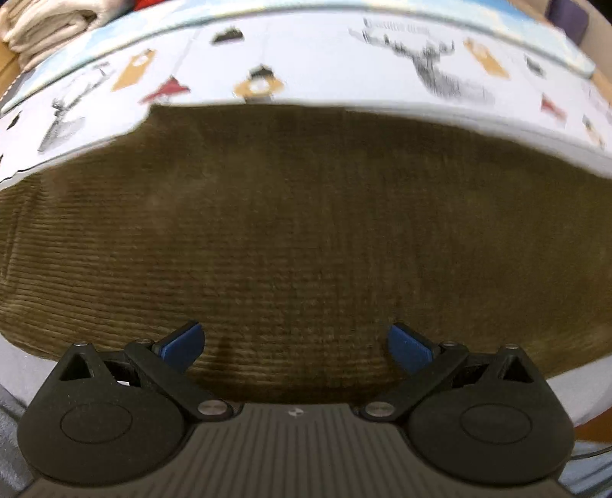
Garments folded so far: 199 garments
what depth is the spot at (209, 112) at
Use centimetres. A rough figure will do.
Around 24 centimetres.
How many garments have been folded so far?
199 garments
Does the spot at (299, 186) lie farther from the camera than the white printed cloth located at (325, 72)?
no
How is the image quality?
The image is fairly soft and slightly blurry, with adequate indoor lighting.
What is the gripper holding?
nothing
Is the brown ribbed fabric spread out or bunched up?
spread out, mostly flat
